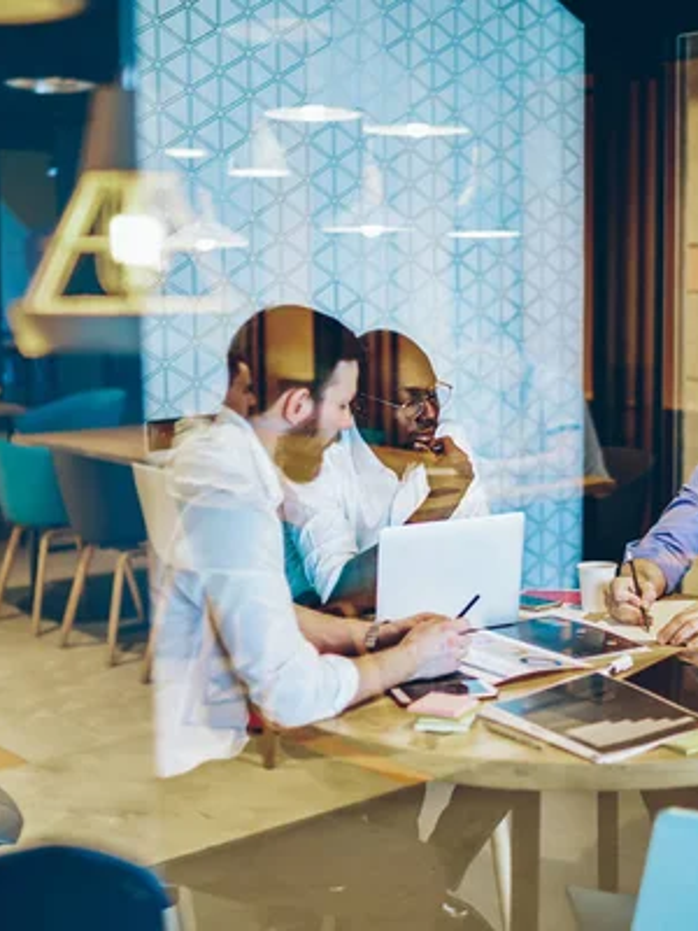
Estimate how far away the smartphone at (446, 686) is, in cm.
224.2
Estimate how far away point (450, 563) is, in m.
2.514
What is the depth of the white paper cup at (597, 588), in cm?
280.5
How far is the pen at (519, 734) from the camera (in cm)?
204.7
